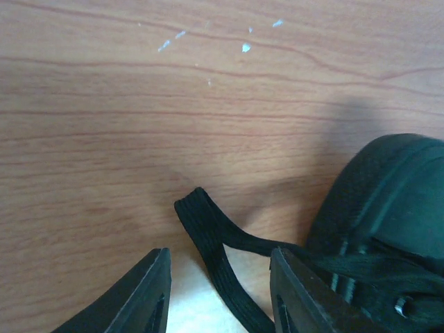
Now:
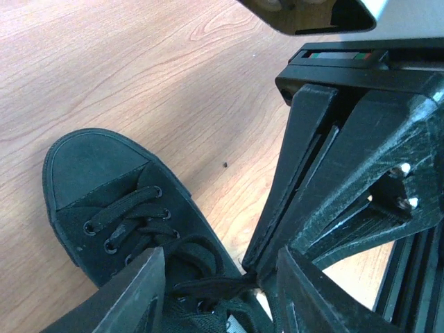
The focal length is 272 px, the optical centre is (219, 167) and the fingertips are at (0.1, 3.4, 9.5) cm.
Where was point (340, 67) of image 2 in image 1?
out of view
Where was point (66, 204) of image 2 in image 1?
[395, 246]
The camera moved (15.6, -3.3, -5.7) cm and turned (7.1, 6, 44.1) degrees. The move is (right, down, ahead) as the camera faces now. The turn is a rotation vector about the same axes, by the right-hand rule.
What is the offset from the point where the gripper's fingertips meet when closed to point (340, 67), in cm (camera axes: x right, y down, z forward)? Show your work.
Match in image 1: out of view, so can't triangulate
Depth by eye ≈ 10.5 cm
Right of the camera = (x − centre x) × depth / focal length = (340 − 219) × 10.5 / 272 = 4.7 cm
Down from the camera = (y − centre y) × depth / focal length = (67 − 167) × 10.5 / 272 = -3.9 cm
Offset = (right, down, depth) − fingertips = (4.7, -3.9, 10.5) − (0.1, 3.4, 9.5) = (4.6, -7.3, 1.0) cm
Between the fingers? no
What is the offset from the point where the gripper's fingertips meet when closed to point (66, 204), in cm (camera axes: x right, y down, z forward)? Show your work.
Match in image 1: (395, 246)
Lens distortion: small
Corrected for the turn = (395, 246) rotated by (-7.1, -6, -44.1) degrees = (378, 144)
Shift in x = 378 − 66 = 312 px
Pixels from centre = 378 − 219 = 159 px
Depth = (focal length × move right − pixels from centre × move ahead) / shift = (272 × 15.6 − 159 × (-5.7)) / 312 = (4243.2 − (-906.3)) / 312 = 5149.5 / 312 = 16.5 cm
Right of the camera = (x − centre x) × depth / focal length = (66 − 219) × 16.5 / 272 = -9.3 cm
Down from the camera = (y − centre y) × depth / focal length = (204 − 167) × 16.5 / 272 = 2.2 cm
Offset = (right, down, depth) − fingertips = (-9.3, 2.2, 16.5) − (0.1, 3.4, 9.5) = (-9.4, -1.2, 7.0) cm
Between the fingers? no
